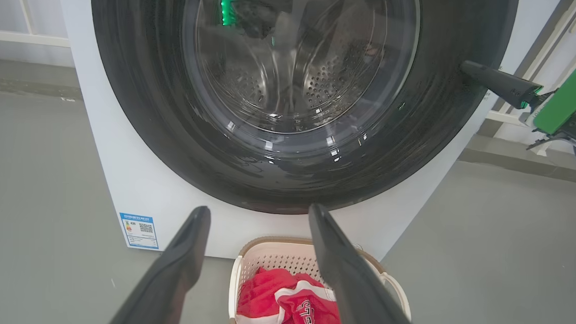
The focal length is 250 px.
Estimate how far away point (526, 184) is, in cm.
136.9
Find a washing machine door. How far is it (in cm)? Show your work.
Position in the image: (146, 122)
Opposite edges: (120, 104), (477, 104)
Apparent span = 477 − 120 = 357 px
Actual span ≈ 48.9 cm
Depth = focal length × actual span ÷ apparent span = 250 × 48.9 ÷ 357 = 34.2 cm
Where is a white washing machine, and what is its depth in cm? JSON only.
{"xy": [130, 172], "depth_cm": 44.7}
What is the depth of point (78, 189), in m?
0.663
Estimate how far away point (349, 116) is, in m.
0.404
